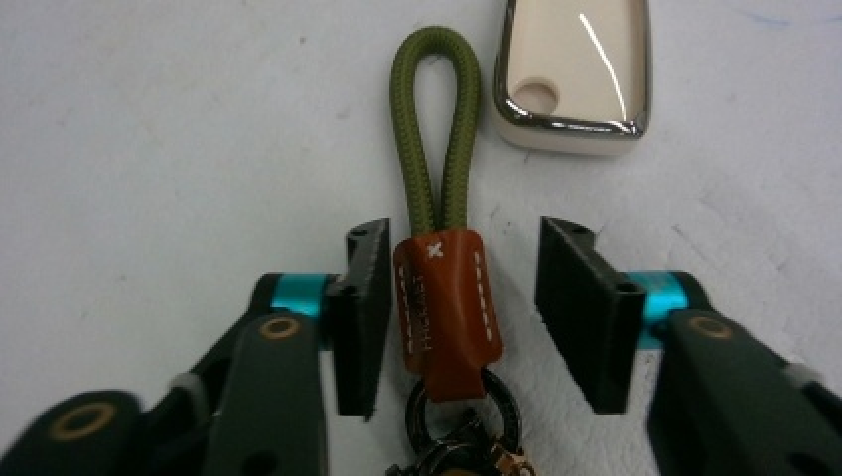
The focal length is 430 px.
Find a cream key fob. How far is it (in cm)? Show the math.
Pixel: (570, 94)
Endpoints: (495, 77), (650, 77)
Apparent size = 650 − 495 = 155 px
Actual size ≈ 3.9 cm
Distance = focal length × actual size ÷ apparent size = 430 × 3.9 ÷ 155 = 10.8 cm
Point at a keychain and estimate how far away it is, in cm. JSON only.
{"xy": [451, 340], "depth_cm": 9.6}
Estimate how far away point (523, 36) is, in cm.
11.4
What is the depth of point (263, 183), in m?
0.127
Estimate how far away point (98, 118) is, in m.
0.139
